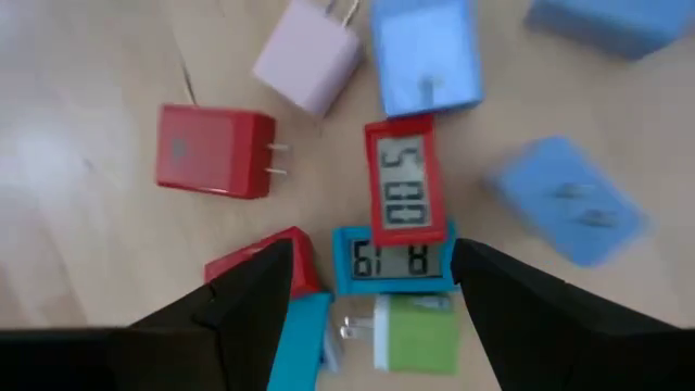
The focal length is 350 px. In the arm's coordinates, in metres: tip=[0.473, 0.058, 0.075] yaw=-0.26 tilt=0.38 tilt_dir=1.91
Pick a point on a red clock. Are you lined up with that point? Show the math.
Red clock: pixel (408, 222)
Going straight down, the gripper lands at: (395, 227)
Offset right in the image ≈ 0.007 m
Offset up in the image ≈ 0.003 m
Image right, in the arm's axes = (cos(yaw), sin(yaw)) = (cos(-0.26), sin(-0.26)) = (0.966, -0.257)
Image up, in the arm's axes = (-sin(yaw), cos(yaw)) = (0.257, 0.966)
Move = offset right × image right + offset up × image up = 0.007 × (0.966, -0.257) + 0.003 × (0.257, 0.966) = (0.008, 0.001) m
Goal = tip + move = (0.473, 0.058) + (0.008, 0.001) = (0.481, 0.059) m
Distance to move = √(0.008² + 0.001²) = 0.008 m
Lined up (within 0.02 m)? 0.008 < 0.02, so yes
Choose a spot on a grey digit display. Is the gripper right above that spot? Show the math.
Grey digit display: pixel (404, 196)
Going straight down, the gripper lands at: (395, 227)
Offset right in the image ≈ 0.004 m
Offset up in the image ≈ 0.015 m
Image right, in the arm's axes = (cos(yaw), sin(yaw)) = (cos(-0.26), sin(-0.26)) = (0.966, -0.257)
Image up, in the arm's axes = (-sin(yaw), cos(yaw)) = (0.257, 0.966)
Move = offset right × image right + offset up × image up = 0.004 × (0.966, -0.257) + 0.015 × (0.257, 0.966) = (0.008, 0.013) m
Goal = tip + move = (0.473, 0.058) + (0.008, 0.013) = (0.481, 0.071) m
Distance to move = √(0.008² + 0.013²) = 0.015 m
Lined up (within 0.02 m)? 0.015 < 0.02, so yes
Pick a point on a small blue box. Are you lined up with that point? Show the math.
Small blue box: pixel (631, 27)
Going straight down, the gripper lands at: (395, 227)
Offset right in the image ≈ 0.097 m
Offset up in the image ≈ 0.087 m
Image right, in the arm's axes = (cos(yaw), sin(yaw)) = (cos(-0.26), sin(-0.26)) = (0.966, -0.257)
Image up, in the arm's axes = (-sin(yaw), cos(yaw)) = (0.257, 0.966)
Move = offset right × image right + offset up × image up = 0.097 × (0.966, -0.257) + 0.087 × (0.257, 0.966) = (0.116, 0.059) m
Goal = tip + move = (0.473, 0.058) + (0.116, 0.059) = (0.589, 0.117) m
Distance to move = √(0.116² + 0.059²) = 0.130 m
Lined up (within 0.02 m)? 0.130 ≥ 0.02, so no
